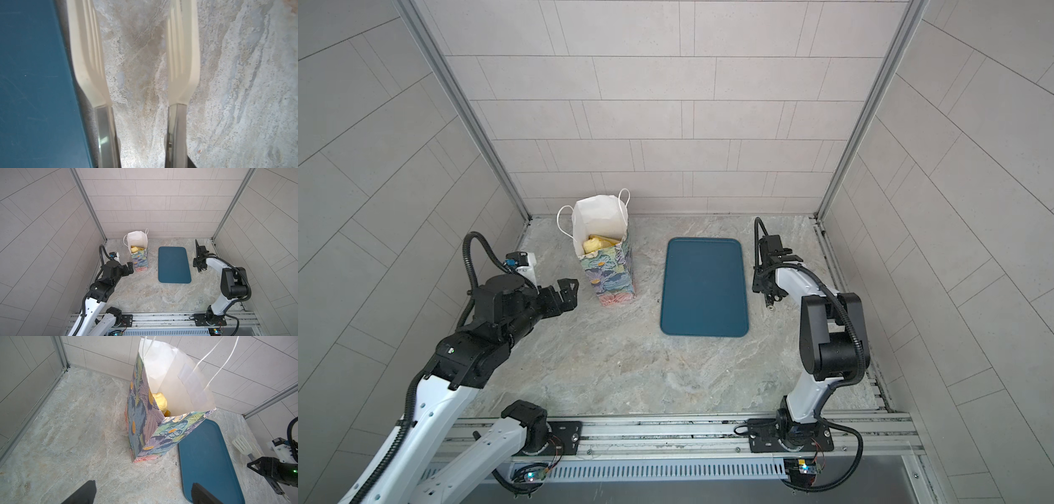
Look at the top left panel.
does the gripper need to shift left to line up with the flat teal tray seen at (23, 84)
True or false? True.
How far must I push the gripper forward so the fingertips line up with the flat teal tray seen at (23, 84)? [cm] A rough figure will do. Around 6 cm.
